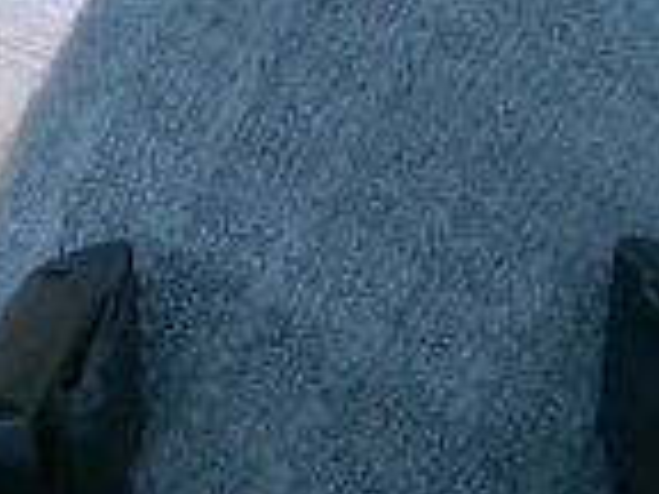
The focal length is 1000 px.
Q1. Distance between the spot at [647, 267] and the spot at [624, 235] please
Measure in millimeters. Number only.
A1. 10

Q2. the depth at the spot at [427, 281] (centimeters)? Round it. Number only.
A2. 10

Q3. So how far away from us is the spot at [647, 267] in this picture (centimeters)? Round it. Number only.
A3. 9

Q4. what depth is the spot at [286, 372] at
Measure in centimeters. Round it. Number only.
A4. 9

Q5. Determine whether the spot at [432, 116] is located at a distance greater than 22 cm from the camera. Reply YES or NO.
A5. NO

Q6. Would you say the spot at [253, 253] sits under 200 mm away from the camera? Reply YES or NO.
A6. YES

